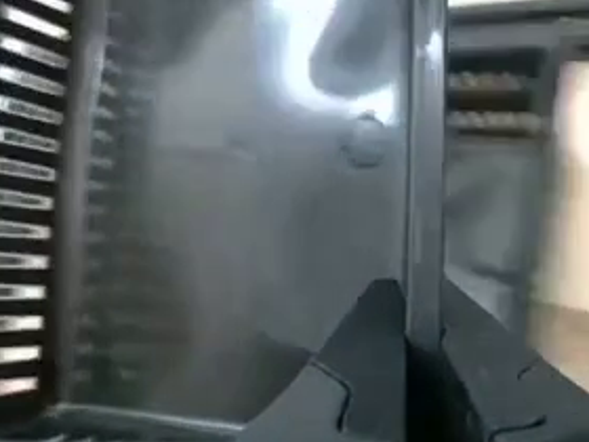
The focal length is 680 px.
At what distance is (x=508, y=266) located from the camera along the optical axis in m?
0.24

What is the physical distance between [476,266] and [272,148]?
0.12 m

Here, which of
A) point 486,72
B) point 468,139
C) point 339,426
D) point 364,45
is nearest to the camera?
point 339,426

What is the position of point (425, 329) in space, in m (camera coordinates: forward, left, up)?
(0.084, -0.016, -0.013)

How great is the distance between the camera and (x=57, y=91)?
0.18m

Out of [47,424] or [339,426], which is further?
[47,424]

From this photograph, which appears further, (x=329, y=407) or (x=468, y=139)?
(x=468, y=139)

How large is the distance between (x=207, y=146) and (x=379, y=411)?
0.11 metres

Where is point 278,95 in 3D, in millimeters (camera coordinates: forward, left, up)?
(163, 4, 30)

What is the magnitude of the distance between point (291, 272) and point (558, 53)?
0.357ft

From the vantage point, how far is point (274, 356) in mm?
157

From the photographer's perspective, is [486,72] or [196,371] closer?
[196,371]

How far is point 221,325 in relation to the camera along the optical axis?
0.533 feet

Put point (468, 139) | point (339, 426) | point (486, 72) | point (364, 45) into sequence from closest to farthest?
point (339, 426), point (364, 45), point (486, 72), point (468, 139)

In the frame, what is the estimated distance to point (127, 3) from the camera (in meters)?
0.18

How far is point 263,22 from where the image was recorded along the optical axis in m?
0.17

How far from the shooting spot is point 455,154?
26.9cm

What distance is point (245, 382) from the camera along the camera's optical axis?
15.9 cm

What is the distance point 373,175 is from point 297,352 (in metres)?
0.04

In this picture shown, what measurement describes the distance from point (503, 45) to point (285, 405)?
0.18 metres

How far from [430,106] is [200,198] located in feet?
0.30

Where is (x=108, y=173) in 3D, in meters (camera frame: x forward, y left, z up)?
(0.177, 0.047, 0.012)

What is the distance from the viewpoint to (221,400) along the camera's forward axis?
6.34 inches
